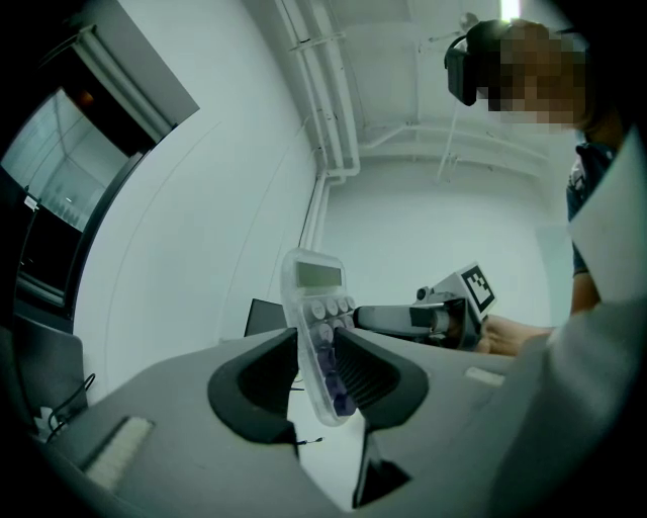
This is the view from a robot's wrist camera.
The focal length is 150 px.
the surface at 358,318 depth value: 0.156 m.
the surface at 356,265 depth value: 1.501 m.
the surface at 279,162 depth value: 0.924 m.
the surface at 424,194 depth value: 1.648 m.
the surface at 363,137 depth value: 1.776 m.
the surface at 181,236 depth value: 0.409 m.
